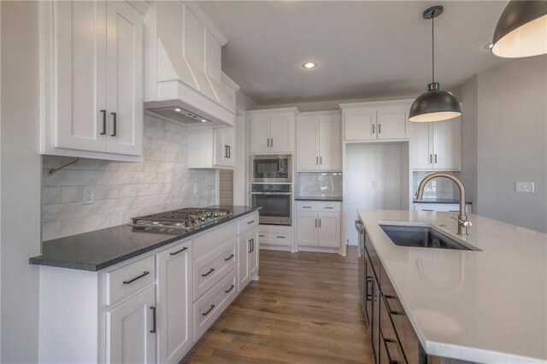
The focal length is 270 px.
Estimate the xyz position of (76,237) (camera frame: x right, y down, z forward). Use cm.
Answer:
(-116, 33, 156)

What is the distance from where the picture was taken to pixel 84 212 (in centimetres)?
169

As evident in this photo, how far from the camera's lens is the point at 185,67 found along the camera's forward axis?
197 centimetres

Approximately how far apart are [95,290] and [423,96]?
2538mm

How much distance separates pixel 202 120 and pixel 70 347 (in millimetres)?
1853

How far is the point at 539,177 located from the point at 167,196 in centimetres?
424

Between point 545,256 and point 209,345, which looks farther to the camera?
point 209,345

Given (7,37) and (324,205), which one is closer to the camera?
(7,37)

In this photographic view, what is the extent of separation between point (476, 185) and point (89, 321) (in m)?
4.42

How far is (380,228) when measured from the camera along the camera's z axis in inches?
72.6

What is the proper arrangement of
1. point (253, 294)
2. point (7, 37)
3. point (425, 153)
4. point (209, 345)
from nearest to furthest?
point (7, 37), point (209, 345), point (253, 294), point (425, 153)

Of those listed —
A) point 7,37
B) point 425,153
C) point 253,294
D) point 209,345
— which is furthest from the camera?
point 425,153

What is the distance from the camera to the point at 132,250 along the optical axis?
1310 mm

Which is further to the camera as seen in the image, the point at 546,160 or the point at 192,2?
the point at 546,160

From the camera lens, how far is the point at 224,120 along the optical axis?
2479mm

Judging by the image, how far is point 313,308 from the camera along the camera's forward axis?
2.51m

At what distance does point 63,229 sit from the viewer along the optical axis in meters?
1.57

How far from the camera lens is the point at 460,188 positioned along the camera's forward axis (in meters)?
1.59

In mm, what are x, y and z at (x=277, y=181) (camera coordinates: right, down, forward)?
(63, -7, 4371)

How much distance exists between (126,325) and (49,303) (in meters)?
0.36

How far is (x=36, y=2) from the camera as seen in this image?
1.20 meters

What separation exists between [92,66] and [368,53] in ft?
9.13

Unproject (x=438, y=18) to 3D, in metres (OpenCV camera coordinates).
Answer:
(1.50, -1.48, 2.42)
